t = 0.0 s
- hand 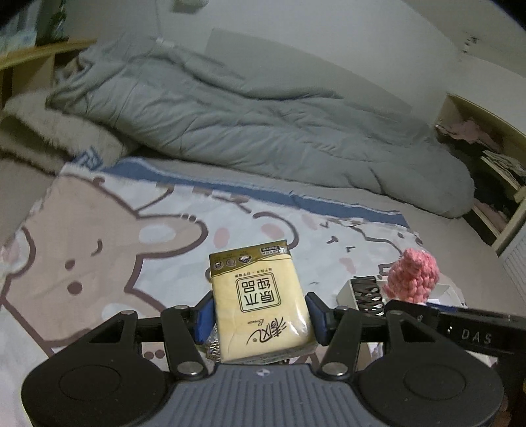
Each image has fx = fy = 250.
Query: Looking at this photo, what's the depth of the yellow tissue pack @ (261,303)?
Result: From where the picture was taken, the yellow tissue pack @ (261,303) is about 0.125 m away.
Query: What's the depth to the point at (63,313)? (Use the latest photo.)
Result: The camera depth at the point at (63,313) is 0.239 m.
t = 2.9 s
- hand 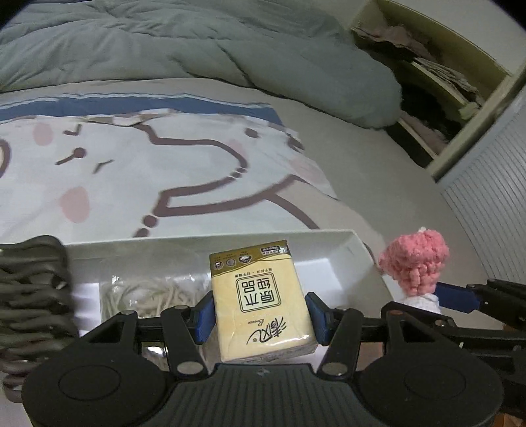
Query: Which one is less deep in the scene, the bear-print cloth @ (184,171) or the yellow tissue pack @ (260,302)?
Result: Comparing how far the bear-print cloth @ (184,171) and the yellow tissue pack @ (260,302) are from the camera, the nearer is the yellow tissue pack.
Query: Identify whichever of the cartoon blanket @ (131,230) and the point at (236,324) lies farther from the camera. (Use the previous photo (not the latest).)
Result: Out of the cartoon blanket @ (131,230) and the point at (236,324), the one further from the camera is the cartoon blanket @ (131,230).
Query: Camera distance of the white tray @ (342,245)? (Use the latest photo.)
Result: The distance from the camera to the white tray @ (342,245) comes out to 0.254 m.
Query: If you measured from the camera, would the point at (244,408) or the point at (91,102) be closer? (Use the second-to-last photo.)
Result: Measured from the camera, the closer of the point at (244,408) and the point at (91,102) is the point at (244,408).
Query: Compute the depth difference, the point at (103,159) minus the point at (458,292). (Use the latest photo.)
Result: From the camera, the point at (103,159) is more distant than the point at (458,292) by 0.074 m.
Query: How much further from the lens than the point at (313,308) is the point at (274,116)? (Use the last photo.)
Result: The front-to-back separation from the point at (313,308) back to the point at (274,116) is 0.323 m.
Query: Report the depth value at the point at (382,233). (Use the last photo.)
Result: In camera coordinates, the point at (382,233) has a depth of 0.393 m.
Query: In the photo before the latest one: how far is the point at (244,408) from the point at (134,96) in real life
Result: The actual distance between the point at (134,96) and the point at (244,408) is close to 0.662 m.
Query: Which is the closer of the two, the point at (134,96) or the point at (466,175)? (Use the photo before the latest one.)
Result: Comparing the point at (134,96) with the point at (466,175), the nearer to the camera is the point at (134,96).
